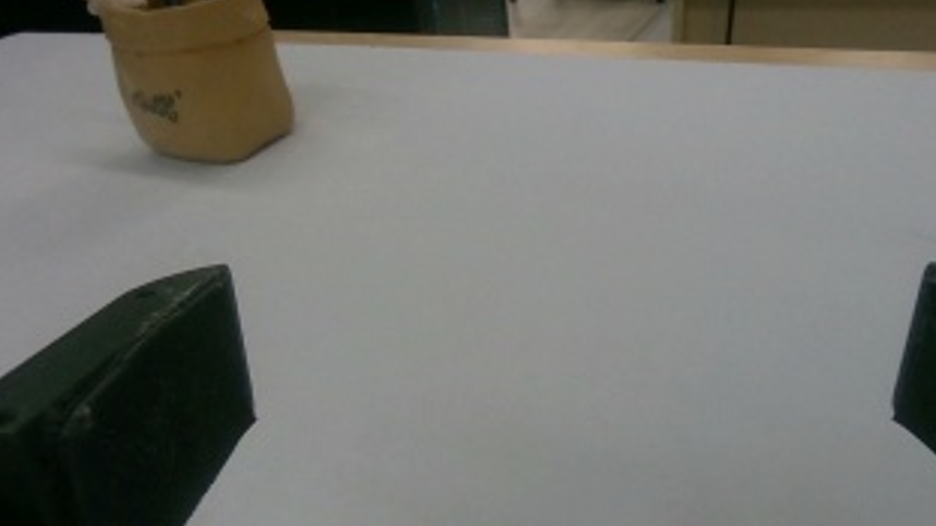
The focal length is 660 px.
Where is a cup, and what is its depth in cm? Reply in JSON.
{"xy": [206, 94], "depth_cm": 31.6}
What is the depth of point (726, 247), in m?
0.24
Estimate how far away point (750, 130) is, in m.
0.32
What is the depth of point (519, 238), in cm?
25.7
